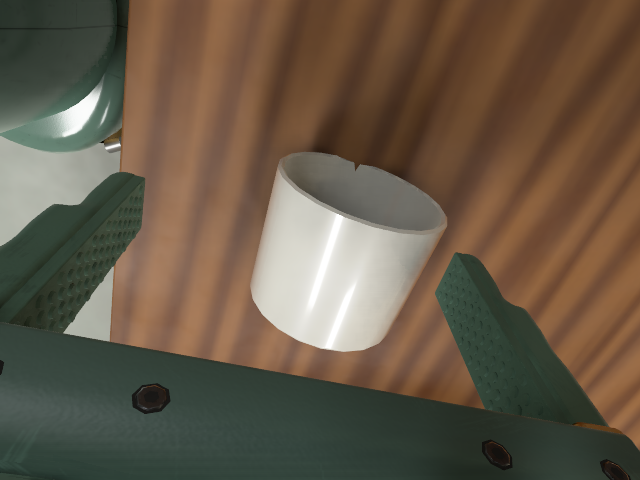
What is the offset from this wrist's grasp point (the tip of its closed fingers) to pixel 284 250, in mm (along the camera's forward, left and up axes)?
(5, 7, -4)

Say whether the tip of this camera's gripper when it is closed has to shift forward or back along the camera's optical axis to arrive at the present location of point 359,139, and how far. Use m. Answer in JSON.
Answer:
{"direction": "forward", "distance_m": 0.043}

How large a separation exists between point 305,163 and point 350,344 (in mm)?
81

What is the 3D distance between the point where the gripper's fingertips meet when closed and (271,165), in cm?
6.2

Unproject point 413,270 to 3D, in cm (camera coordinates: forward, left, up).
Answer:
(15.9, -3.5, -1.1)

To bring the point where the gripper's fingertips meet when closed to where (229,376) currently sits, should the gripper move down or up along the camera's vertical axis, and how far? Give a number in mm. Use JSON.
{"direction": "down", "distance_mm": 20}

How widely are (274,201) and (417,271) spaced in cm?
6.1

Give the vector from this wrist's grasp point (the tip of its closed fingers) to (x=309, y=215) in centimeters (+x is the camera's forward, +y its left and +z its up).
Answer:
(-0.7, -0.3, 0.8)

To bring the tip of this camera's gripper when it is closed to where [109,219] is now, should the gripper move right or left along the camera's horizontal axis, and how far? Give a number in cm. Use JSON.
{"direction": "left", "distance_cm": 5.1}

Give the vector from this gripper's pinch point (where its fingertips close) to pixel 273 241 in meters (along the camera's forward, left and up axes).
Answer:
(0.010, 0.011, -0.001)

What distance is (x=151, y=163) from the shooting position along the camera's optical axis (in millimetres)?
199

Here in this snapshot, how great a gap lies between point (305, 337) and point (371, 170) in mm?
86

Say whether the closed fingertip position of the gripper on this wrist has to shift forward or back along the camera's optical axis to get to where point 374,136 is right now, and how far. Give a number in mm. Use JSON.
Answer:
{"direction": "forward", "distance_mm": 43}

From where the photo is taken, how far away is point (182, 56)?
0.581 feet

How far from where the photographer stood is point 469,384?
0.275 metres

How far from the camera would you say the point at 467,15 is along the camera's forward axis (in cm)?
17.2

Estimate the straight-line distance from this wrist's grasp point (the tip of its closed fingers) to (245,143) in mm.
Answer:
68

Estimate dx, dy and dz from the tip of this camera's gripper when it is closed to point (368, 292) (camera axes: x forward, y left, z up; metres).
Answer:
(0.002, -0.024, -0.019)

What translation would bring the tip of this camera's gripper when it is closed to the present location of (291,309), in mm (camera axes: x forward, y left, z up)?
(10, 5, -27)

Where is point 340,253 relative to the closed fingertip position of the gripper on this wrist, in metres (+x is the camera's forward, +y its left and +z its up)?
(-0.006, -0.013, -0.005)
